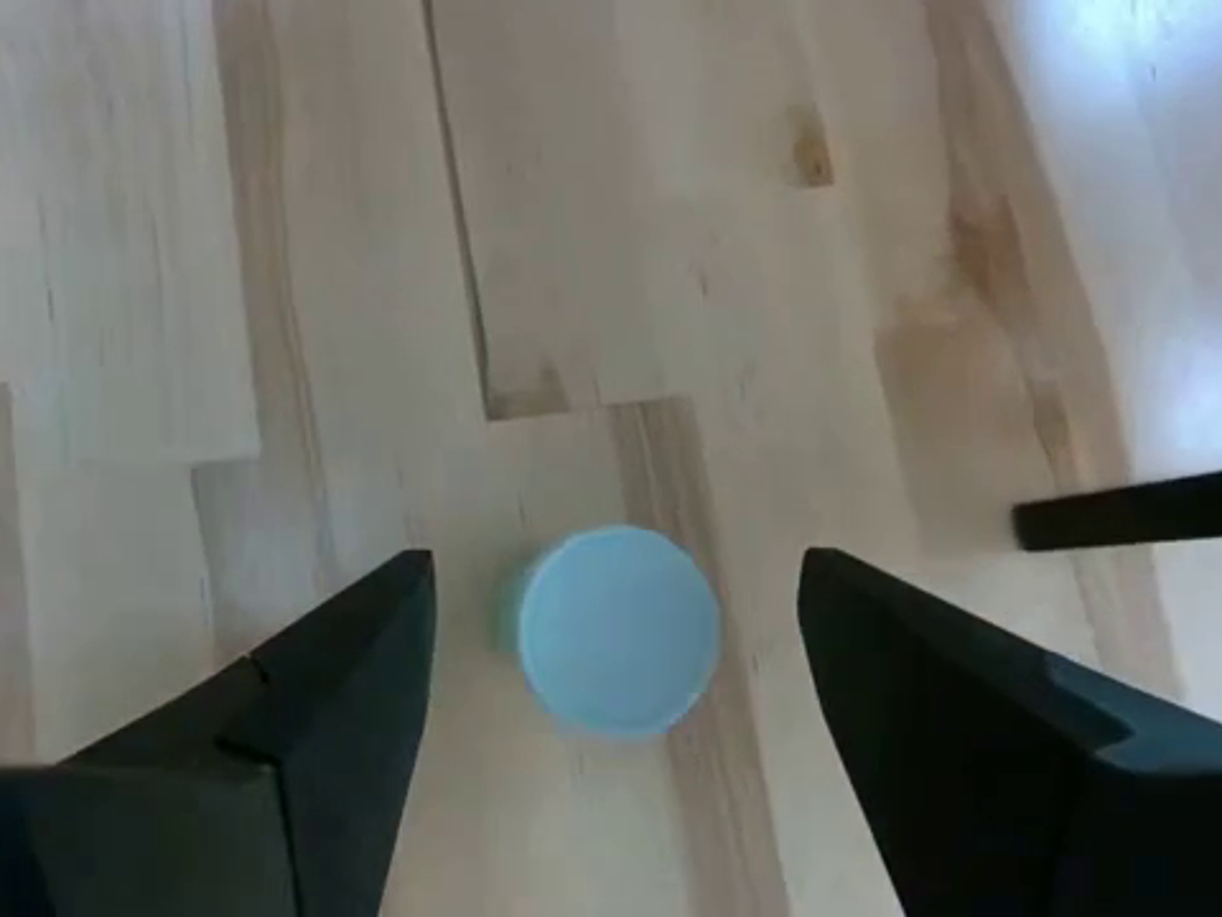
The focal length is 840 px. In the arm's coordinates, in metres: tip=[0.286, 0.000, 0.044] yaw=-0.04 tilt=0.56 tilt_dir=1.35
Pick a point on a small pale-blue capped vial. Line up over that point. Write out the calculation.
Small pale-blue capped vial: pixel (617, 627)
Going straight down, the gripper lands at: (640, 600)
Gap right in the image ≈ -0.004 m
Gap up in the image ≈ -0.004 m
Image right, in the arm's axes = (cos(yaw), sin(yaw)) = (cos(-0.04), sin(-0.04)) = (0.999, -0.040)
Image up, in the arm's axes = (-sin(yaw), cos(yaw)) = (0.040, 0.999)
Move = gap right * image right + gap up * image up = -0.004 * (0.999, -0.040) + (-0.004) * (0.040, 0.999) = (-0.004, -0.004) m
Goal = tip + move = (0.286, 0.000) + (-0.004, -0.004) = (0.282, -0.004) m
Distance to move = sqrt((-0.004)^2 + (-0.004)^2) = 0.006 m
Lined up to begin with (within 0.02 m)? 0.006 < 0.02, so yes
